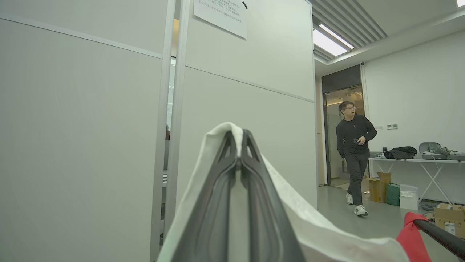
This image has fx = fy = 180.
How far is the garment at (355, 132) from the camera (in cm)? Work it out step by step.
True span ≈ 49.6 cm
Edges: (352, 119), (360, 153)
Span in pixels = √((360 - 352)² + (153 - 119)²) = 35 px
Distance from the camera = focal length · true span / span in pixels = 180 · 49.6 / 35 = 255.1 cm
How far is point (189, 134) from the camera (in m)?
0.705
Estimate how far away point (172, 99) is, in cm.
68.4
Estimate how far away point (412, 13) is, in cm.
233.6
